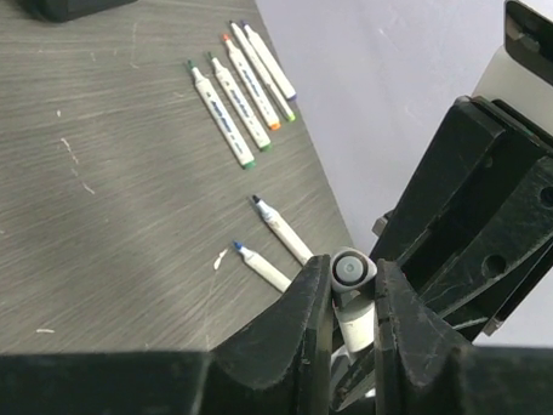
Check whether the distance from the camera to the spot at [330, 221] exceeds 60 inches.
Nope.
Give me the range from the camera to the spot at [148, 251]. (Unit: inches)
15.1 inches or so.
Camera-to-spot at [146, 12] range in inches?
Maybe 18.3 inches.
